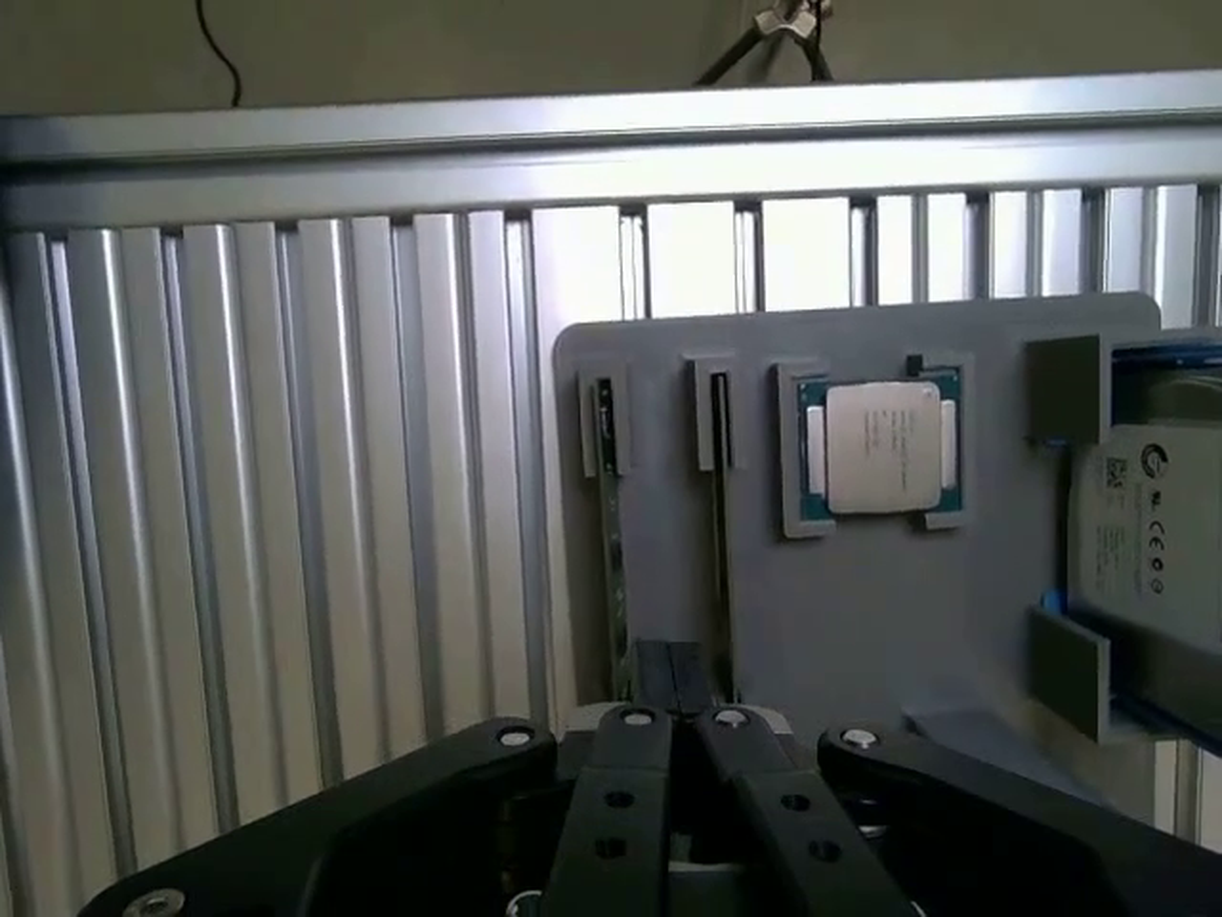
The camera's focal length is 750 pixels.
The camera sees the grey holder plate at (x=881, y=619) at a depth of 26.4 cm.
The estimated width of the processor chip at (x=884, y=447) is 3.9 cm.
